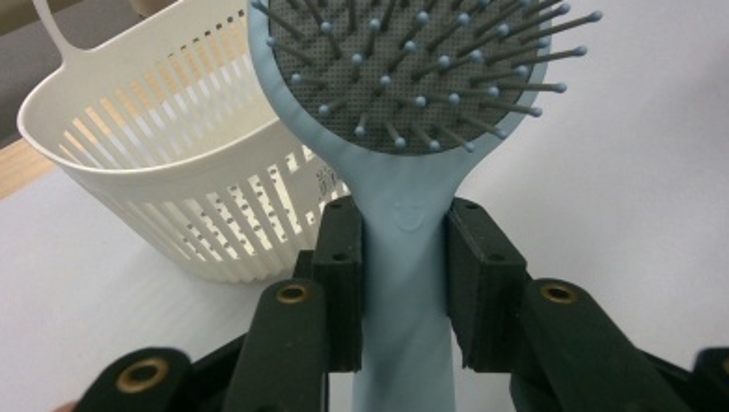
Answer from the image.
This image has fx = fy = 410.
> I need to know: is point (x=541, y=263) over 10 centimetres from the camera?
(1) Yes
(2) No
1
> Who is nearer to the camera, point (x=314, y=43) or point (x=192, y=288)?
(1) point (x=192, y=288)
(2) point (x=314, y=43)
2
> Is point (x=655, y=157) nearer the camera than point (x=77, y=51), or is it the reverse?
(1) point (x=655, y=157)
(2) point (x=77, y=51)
2
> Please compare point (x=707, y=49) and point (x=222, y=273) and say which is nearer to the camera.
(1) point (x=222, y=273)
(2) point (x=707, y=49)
1
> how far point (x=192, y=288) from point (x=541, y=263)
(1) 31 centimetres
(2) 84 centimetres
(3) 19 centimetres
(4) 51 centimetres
3
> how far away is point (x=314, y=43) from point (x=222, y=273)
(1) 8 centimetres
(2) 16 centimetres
2
